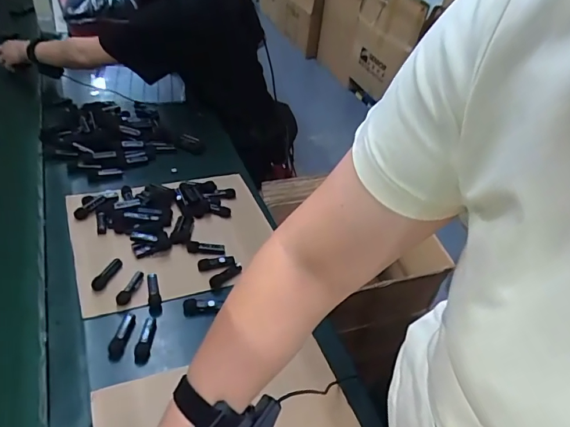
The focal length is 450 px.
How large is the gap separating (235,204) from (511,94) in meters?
0.708

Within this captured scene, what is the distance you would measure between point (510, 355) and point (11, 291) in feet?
2.240

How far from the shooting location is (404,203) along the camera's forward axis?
0.289 meters

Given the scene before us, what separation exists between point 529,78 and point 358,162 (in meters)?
0.117

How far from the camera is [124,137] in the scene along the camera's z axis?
983 millimetres

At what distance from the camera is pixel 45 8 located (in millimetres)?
1406

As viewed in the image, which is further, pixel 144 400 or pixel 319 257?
pixel 144 400

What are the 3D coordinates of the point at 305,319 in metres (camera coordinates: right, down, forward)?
(0.018, 0.092, 0.389)

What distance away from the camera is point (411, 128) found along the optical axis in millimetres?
268

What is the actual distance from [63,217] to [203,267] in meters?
0.281

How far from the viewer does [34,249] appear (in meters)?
0.744

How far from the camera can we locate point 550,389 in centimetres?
23.0

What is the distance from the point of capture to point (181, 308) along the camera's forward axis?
2.270 feet

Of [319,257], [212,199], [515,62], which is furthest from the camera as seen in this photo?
[212,199]

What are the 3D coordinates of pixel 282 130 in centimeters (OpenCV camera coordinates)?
(-0.7, -24.0, 128.5)

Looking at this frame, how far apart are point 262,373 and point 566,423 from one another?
0.232 meters

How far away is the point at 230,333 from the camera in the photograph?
371 mm

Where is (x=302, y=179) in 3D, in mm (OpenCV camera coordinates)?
(42, -82, 1075)

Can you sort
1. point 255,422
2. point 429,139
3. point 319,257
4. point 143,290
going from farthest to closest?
1. point 143,290
2. point 255,422
3. point 319,257
4. point 429,139

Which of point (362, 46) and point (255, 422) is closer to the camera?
point (255, 422)

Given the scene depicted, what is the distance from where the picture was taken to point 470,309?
0.886ft

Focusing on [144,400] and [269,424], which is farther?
[144,400]

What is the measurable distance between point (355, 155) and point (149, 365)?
0.473 metres
